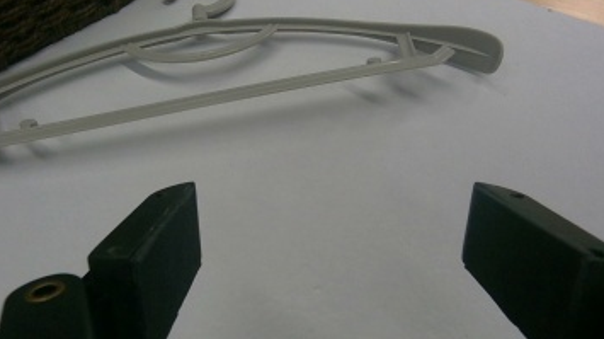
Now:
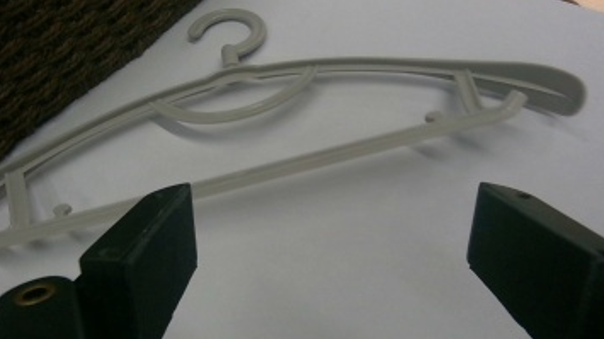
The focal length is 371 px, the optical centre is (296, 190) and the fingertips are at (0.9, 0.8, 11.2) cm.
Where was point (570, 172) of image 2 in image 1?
[491, 118]
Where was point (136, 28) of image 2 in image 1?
out of view
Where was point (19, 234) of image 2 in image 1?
out of view
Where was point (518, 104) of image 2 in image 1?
[445, 55]
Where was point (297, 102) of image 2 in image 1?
[258, 54]
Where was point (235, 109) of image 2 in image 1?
[200, 52]
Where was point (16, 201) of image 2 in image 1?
out of view
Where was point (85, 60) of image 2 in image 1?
[63, 6]
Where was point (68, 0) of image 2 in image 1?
out of view
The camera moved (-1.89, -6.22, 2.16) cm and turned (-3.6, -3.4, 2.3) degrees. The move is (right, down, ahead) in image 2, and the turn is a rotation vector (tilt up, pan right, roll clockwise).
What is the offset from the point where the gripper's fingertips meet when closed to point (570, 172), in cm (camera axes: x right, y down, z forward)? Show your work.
In image 1: (491, 118)
Lens distortion: small
Without the rotation = (491, 118) rotated by (3.6, 3.4, -2.3) degrees = (520, 82)
Disparity in y = 82 - 172 = -90 px
Pixels from centre = 82 - 190 = -108 px
Depth = (focal length × move down - pixels from centre × move ahead) / disparity = (371 × (-6.22) - (-108) × 2.16) / (-90) = (-2307.62 - (-233.28)) / (-90) = -2074.34 / (-90) = 23.0 cm
Right of the camera ≈ 17.2 cm
Down from the camera ≈ -1.1 cm
Offset = (right, down, depth) - fingertips = (17.2, -1.1, 23.0) - (0.9, 0.8, 11.2) = (16.3, -1.9, 11.8) cm
Is that point where the fingertips would close? no
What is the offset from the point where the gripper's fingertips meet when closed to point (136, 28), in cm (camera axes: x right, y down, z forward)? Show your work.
In image 1: out of view, so can't triangulate
Depth by eye ≈ 28.9 cm
Right of the camera = (x - centre x) × depth / focal length = (136 - 296) × 28.9 / 371 = -12.5 cm
Down from the camera = (y - centre y) × depth / focal length = (28 - 190) × 28.9 / 371 = -12.6 cm
Offset = (right, down, depth) - fingertips = (-12.5, -12.6, 28.9) - (0.9, 0.8, 11.2) = (-13.4, -13.4, 17.7) cm
Is that point where the fingertips would close? no
